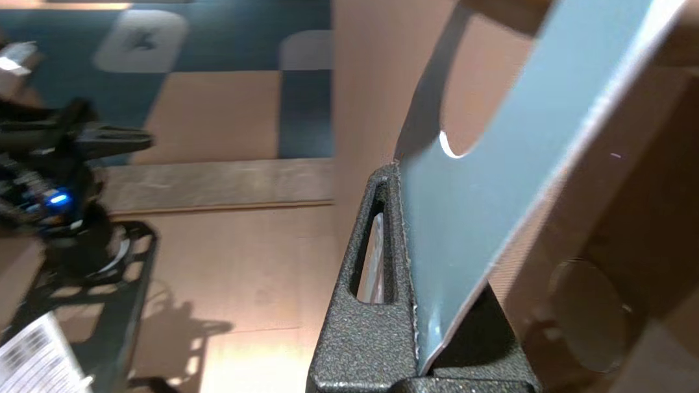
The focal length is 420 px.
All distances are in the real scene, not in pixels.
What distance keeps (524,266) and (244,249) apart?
1.164 m

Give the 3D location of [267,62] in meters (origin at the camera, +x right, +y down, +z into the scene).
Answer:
(-0.394, -0.636, 2.004)

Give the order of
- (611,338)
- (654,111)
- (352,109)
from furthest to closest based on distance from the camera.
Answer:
(352,109) → (611,338) → (654,111)

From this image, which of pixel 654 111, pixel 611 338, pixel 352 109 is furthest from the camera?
pixel 352 109

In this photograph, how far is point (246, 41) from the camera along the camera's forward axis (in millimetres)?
2160

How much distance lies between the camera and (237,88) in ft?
6.054

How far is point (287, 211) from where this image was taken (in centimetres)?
135.6

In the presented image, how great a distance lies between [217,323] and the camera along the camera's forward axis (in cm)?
109.7

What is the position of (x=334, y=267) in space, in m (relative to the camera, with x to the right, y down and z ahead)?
(-0.044, 0.204, 1.202)

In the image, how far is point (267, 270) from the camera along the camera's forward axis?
1.203 meters

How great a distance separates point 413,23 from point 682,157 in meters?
0.267

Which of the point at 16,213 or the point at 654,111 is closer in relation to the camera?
the point at 654,111

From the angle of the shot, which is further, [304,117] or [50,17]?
[50,17]

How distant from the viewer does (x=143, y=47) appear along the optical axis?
2144mm

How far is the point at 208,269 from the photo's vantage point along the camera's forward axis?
122.0 cm

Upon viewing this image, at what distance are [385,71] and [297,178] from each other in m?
1.014

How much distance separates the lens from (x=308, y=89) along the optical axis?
1.833 m

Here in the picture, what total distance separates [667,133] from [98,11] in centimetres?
301.1

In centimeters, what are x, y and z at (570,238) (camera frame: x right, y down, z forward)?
(7.5, 1.5, 14.0)

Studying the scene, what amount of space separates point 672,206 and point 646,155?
0.015 m

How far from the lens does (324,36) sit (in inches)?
86.02

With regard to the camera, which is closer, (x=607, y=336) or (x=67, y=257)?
(x=607, y=336)

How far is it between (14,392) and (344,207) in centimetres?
72.7
